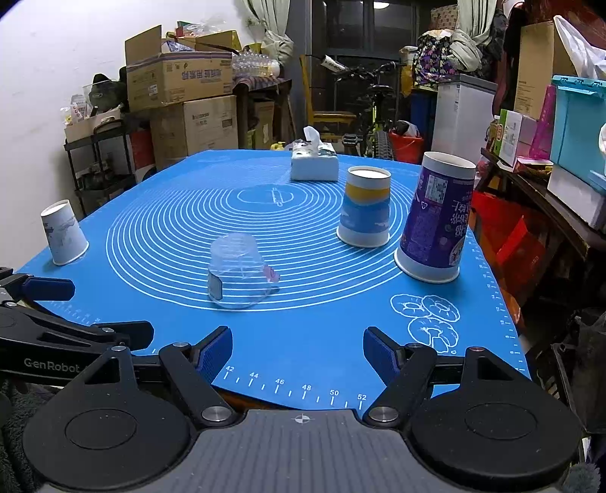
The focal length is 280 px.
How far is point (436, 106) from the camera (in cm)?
163.5
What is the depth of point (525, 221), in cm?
67.0
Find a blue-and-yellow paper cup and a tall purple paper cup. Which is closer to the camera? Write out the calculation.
Blue-and-yellow paper cup: at (366, 207), depth ≈ 31.1 cm
Tall purple paper cup: at (436, 224), depth ≈ 25.1 cm
Depths: 25.1 < 31.1
Answer: tall purple paper cup
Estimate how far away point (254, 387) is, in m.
0.184
